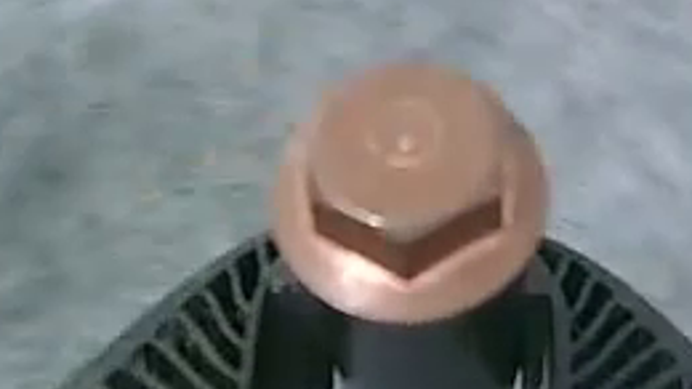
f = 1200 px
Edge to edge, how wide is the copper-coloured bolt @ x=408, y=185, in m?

Edge to edge, the copper-coloured bolt @ x=408, y=185 spans 0.024 m.

